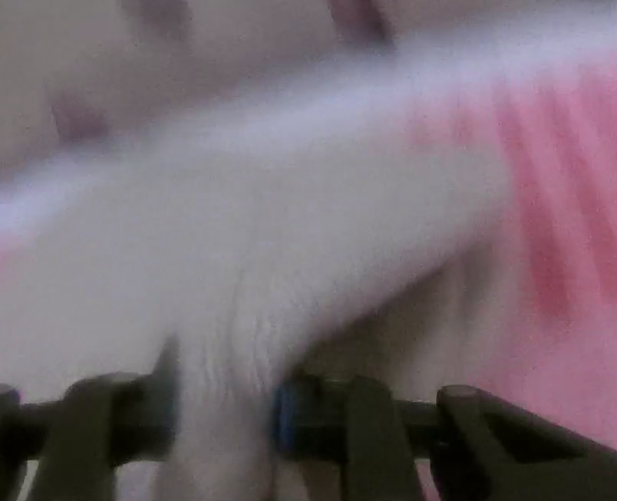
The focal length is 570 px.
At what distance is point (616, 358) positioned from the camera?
0.541ft

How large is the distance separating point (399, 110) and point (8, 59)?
0.33 metres

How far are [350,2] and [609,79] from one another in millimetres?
175

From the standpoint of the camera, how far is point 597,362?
16.7 centimetres

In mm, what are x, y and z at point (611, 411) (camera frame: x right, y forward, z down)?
(95, 154, 50)

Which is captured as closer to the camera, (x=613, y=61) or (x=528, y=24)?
(x=613, y=61)

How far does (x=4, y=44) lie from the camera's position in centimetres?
40.9

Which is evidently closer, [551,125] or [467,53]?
[551,125]

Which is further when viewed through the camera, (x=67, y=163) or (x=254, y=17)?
(x=67, y=163)

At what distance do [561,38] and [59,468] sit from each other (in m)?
0.36

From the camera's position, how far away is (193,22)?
14.98 inches

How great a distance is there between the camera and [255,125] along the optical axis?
0.40m

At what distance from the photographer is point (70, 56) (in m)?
0.41

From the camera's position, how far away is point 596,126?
245 millimetres

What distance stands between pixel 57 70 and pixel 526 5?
365 millimetres

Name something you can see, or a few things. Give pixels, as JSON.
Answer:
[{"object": "pale fuzzy garment", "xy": [233, 255]}]

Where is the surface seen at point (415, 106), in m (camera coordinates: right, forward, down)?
(0.065, 0.327, -0.084)

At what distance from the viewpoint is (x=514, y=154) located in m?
0.26
